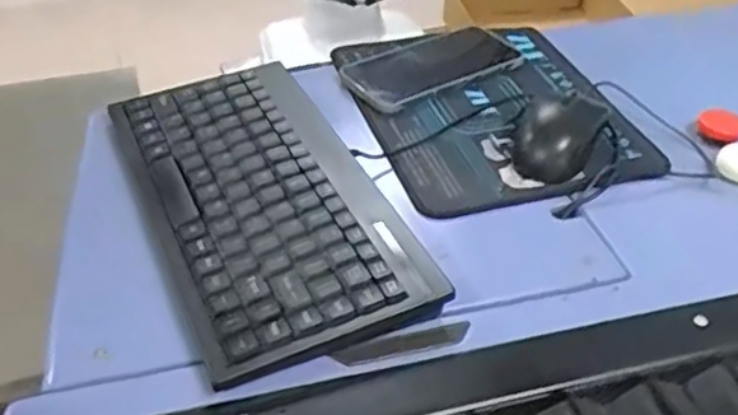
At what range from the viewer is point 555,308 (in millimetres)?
477

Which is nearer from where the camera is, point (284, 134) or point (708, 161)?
point (284, 134)

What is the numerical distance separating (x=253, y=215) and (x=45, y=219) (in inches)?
30.43

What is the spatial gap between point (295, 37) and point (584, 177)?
67.6 centimetres

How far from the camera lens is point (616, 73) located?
734 mm

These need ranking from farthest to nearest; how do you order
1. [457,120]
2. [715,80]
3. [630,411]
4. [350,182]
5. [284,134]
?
[715,80] → [457,120] → [284,134] → [350,182] → [630,411]

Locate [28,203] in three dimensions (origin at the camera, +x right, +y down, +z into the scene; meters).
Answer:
(-0.504, -0.007, 1.138)

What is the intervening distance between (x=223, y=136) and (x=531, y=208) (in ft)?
0.754

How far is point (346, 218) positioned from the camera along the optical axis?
49.1 cm

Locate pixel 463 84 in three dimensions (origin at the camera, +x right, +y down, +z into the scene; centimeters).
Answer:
(8.2, -10.6, 66.3)

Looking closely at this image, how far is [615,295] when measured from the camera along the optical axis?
48.9 cm

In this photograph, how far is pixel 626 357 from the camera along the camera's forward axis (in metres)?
0.449

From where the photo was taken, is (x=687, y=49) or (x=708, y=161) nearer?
(x=708, y=161)

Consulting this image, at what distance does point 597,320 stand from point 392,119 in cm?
24.1

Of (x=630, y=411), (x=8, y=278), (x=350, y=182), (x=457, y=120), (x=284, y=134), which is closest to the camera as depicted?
(x=630, y=411)

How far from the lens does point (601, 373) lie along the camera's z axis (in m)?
0.441

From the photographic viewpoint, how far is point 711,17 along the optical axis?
77.5cm

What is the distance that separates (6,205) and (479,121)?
81.1cm

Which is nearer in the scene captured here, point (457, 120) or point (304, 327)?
point (304, 327)

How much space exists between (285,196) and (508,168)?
178 mm

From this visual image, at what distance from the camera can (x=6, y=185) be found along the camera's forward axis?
1125 millimetres

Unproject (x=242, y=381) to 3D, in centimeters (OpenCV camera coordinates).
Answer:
(-6.9, 9.4, 41.7)

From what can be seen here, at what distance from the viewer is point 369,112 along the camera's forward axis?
0.639 meters
